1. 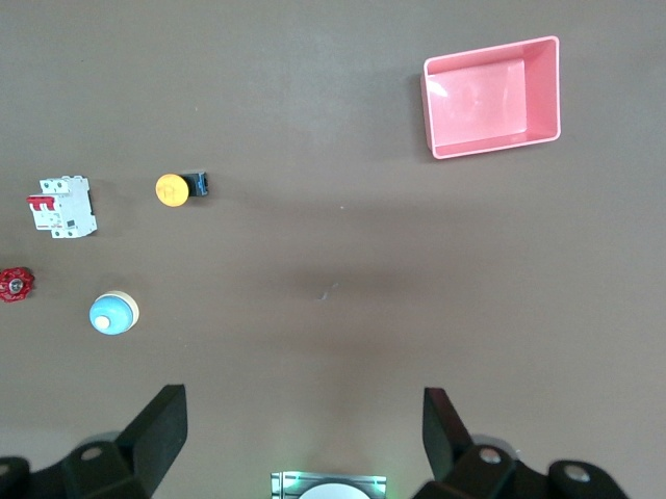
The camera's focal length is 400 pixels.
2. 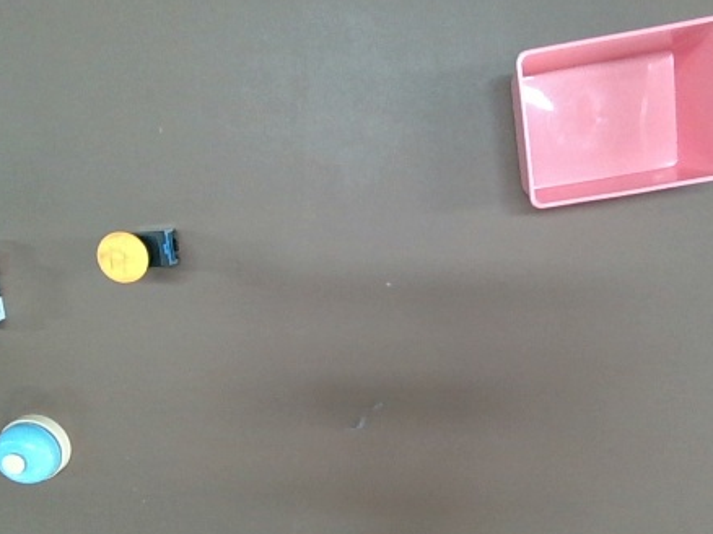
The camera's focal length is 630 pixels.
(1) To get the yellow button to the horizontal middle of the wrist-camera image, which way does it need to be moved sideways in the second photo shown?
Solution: right
